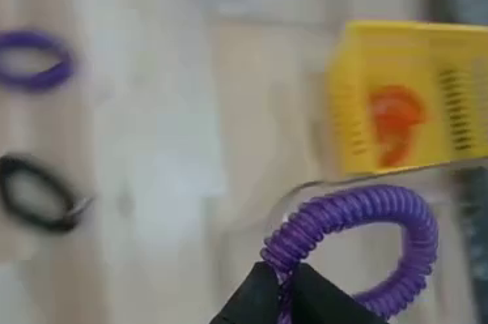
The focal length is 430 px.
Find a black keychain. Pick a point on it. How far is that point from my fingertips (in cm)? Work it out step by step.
Where the fingertips would meet: at (286, 279), depth ~ 10.9 cm
Black keychain: at (12, 163), depth ~ 25.6 cm
Forward = object depth - fingertip depth = 25.6 - 10.9 = 14.7 cm
Right of the fingertips ~ -15.1 cm
Down from the fingertips ~ -4.5 cm
Distance = sqrt(forward**2 + right**2 + down**2) = sqrt(14.7**2 + (-15.1)**2 + (-4.5)**2) = 21.5 cm
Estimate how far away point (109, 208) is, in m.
0.28
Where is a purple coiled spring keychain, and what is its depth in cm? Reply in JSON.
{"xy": [359, 207], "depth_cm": 10.6}
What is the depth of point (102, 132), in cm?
28.1
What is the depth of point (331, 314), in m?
0.08
